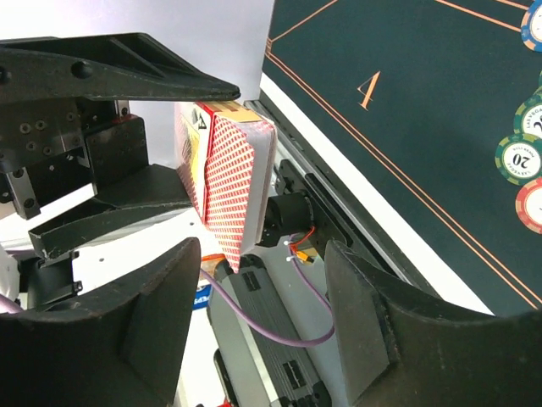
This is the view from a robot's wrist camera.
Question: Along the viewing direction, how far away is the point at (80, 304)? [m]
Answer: Maybe 0.072 m.

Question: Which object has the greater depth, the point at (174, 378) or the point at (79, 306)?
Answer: The point at (174, 378) is deeper.

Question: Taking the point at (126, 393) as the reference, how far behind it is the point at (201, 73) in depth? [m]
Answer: About 0.125 m further away.

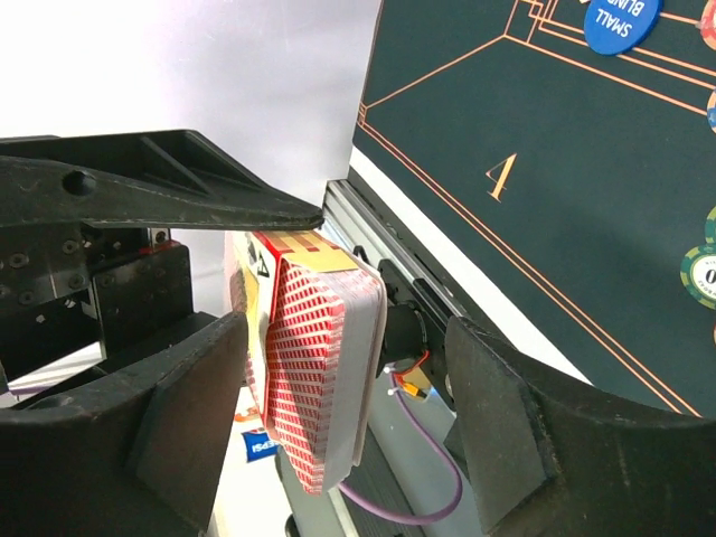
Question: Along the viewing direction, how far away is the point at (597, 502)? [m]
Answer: Maybe 0.062 m.

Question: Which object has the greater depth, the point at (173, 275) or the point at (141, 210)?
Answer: The point at (173, 275) is deeper.

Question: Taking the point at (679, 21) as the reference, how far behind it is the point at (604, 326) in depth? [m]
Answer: About 0.061 m further away.

